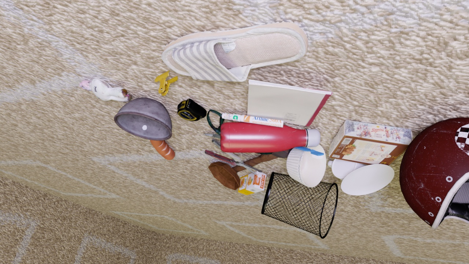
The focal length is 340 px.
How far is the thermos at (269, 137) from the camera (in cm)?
81.0
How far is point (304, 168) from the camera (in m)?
0.86
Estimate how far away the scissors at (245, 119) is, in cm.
88.6
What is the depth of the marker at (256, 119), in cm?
78.9
